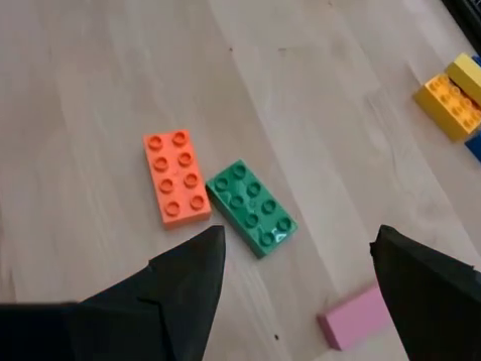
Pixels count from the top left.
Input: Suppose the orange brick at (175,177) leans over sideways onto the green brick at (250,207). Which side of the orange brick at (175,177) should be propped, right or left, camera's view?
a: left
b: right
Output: b
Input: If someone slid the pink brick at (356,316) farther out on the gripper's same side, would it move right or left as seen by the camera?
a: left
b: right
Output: b
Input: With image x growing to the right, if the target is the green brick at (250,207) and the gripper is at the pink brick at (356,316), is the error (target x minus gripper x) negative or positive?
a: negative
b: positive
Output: a
